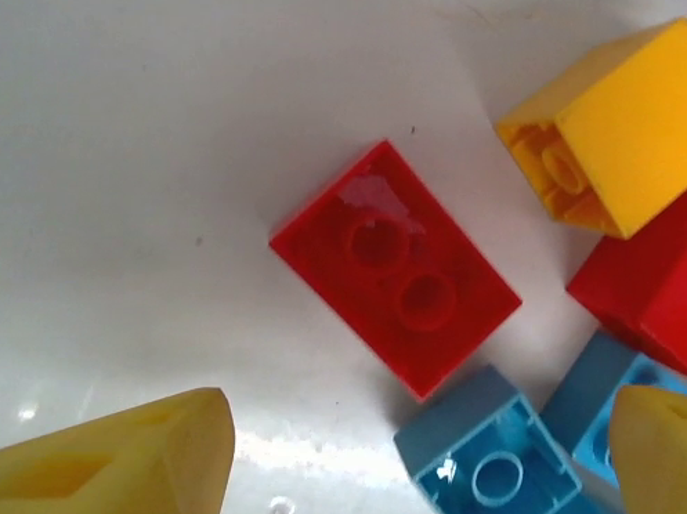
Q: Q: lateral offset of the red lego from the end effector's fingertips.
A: left by 0.5 cm
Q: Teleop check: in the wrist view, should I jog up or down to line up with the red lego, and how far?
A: up by 0.9 cm
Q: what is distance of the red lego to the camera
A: roughly 11.5 cm
